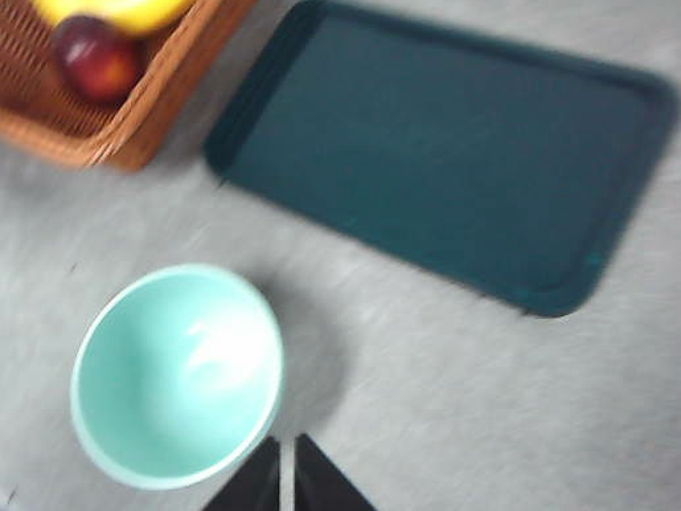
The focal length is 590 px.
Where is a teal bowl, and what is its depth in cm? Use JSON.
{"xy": [177, 376], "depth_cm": 37.5}
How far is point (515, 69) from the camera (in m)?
0.378
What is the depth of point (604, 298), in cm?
32.1
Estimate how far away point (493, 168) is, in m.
0.360
